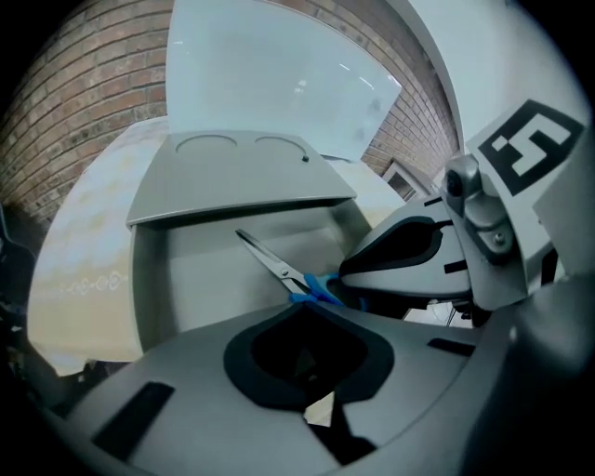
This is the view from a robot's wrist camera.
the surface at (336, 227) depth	19.4 cm
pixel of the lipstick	lipstick not found
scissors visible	yes
